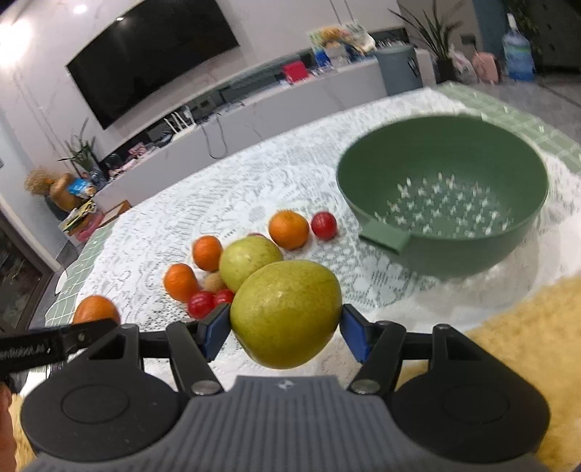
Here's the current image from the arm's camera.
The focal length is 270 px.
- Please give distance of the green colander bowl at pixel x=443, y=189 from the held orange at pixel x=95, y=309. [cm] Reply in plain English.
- The distance is about 37.1 cm.
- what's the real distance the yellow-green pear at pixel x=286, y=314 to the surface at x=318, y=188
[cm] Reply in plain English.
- About 29.3 cm, straight-line.
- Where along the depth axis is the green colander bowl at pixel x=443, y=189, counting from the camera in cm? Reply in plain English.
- It's about 28.2 cm away.
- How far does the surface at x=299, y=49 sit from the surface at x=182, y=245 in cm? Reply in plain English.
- roughly 177.8 cm
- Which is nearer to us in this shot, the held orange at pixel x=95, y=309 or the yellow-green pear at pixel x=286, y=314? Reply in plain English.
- The yellow-green pear is closer.
